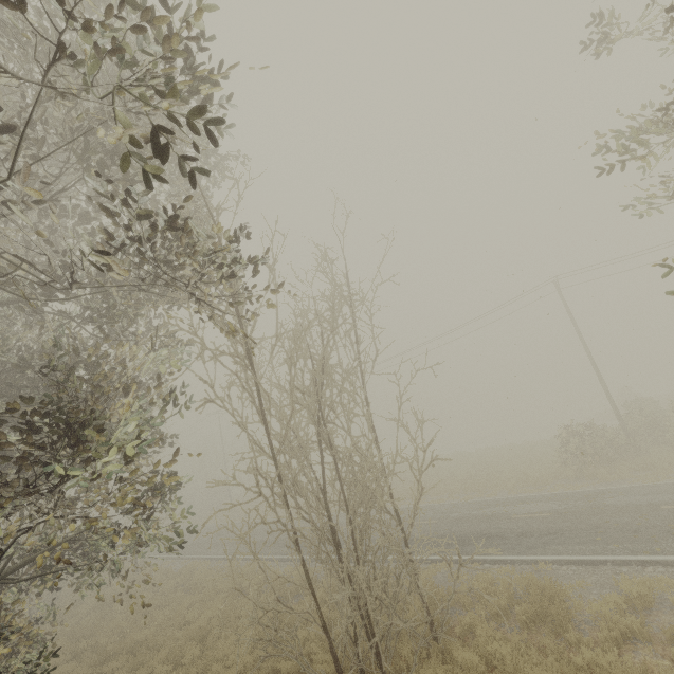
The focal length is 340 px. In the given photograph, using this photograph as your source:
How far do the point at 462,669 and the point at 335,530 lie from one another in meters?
3.73

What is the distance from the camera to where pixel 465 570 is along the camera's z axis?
449 inches

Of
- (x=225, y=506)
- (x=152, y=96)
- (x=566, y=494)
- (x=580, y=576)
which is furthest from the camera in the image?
(x=225, y=506)

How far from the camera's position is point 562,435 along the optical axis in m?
20.0

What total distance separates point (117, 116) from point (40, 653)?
839cm

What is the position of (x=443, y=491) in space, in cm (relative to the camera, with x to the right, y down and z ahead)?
(723, 1046, 2283)

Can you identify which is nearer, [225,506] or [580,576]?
[580,576]

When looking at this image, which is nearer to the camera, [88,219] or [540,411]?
[88,219]

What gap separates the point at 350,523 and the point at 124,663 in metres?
9.31

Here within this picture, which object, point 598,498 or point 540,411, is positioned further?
point 540,411

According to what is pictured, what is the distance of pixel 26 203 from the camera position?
118 inches

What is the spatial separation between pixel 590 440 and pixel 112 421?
22851mm

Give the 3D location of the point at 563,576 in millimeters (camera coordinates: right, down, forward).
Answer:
(6482, 6851, 9658)

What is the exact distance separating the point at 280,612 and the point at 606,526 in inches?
454

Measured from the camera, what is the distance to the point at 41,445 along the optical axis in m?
4.67

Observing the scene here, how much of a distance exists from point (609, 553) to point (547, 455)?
53.4 ft

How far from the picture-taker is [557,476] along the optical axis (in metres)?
19.2

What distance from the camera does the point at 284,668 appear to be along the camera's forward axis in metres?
8.33

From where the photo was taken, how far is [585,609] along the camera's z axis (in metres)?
8.04

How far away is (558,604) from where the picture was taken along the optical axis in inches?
295

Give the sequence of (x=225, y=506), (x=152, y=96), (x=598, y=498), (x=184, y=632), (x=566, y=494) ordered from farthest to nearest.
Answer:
(x=225, y=506)
(x=566, y=494)
(x=598, y=498)
(x=184, y=632)
(x=152, y=96)

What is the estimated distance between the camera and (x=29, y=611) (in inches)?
655

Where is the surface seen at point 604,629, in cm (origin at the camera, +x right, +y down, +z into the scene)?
(544, 594, 685)
